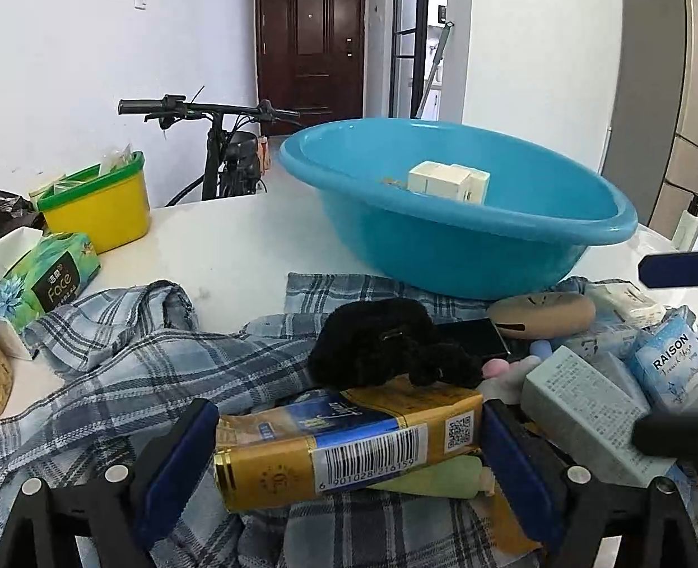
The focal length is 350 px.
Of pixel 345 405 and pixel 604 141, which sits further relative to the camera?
pixel 604 141

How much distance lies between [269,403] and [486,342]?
0.128m

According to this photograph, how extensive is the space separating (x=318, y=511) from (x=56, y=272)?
293 millimetres

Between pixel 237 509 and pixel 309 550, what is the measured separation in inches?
2.44

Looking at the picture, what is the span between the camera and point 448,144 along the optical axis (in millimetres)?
429

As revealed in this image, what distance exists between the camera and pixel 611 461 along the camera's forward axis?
0.089 metres

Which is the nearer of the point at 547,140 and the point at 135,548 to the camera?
the point at 135,548

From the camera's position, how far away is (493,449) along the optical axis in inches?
3.59

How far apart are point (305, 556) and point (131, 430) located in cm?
9.2

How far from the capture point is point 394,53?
2438mm

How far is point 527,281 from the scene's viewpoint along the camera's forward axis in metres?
0.221

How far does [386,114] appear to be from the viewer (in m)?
2.950

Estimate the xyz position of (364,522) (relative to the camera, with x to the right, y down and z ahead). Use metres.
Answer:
(0.007, 0.107, 0.128)

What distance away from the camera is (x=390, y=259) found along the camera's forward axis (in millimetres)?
253

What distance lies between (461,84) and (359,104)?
2698mm

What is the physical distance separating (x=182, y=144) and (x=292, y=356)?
62.30 inches

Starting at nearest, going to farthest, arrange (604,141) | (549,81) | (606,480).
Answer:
(606,480), (549,81), (604,141)

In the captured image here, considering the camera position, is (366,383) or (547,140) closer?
(366,383)

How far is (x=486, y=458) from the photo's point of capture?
95mm

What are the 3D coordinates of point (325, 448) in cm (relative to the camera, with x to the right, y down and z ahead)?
(-0.6, 4.3, 8.2)

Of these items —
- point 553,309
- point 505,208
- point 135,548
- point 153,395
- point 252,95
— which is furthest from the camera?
point 252,95

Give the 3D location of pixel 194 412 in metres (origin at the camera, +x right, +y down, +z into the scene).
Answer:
(-0.049, 0.040, 0.095)

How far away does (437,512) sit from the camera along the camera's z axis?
0.438 feet
